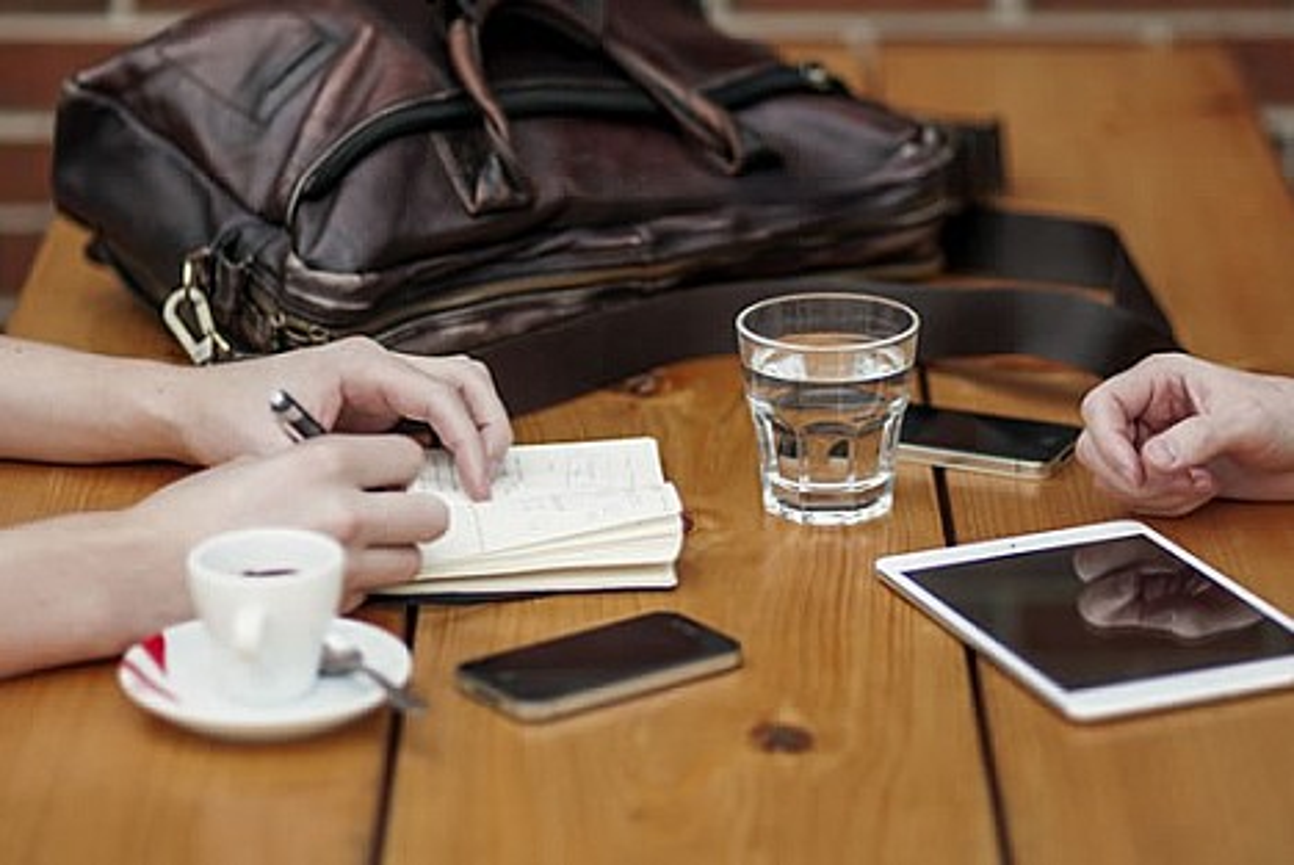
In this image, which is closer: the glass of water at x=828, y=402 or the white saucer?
The white saucer
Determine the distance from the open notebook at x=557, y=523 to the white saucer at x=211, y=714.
0.23 meters
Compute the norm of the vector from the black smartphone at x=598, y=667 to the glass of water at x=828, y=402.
0.23 meters
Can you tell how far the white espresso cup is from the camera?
1.57 meters
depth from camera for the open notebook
1.77 meters
